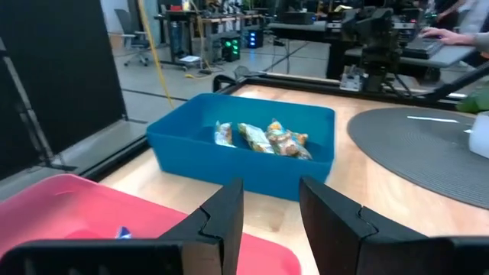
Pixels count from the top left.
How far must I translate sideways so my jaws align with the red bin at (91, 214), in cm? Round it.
left 17 cm
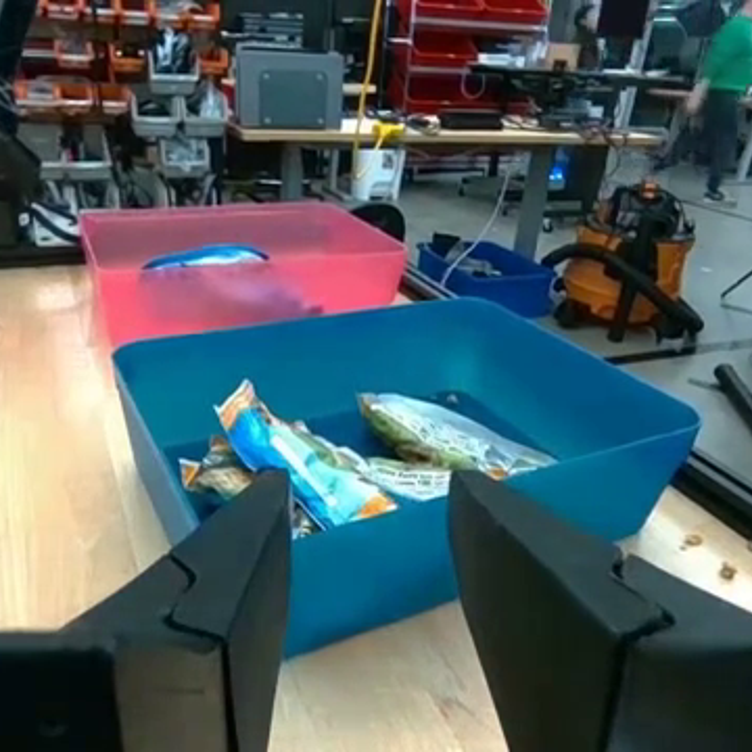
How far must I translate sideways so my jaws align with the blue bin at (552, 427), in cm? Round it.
right 13 cm
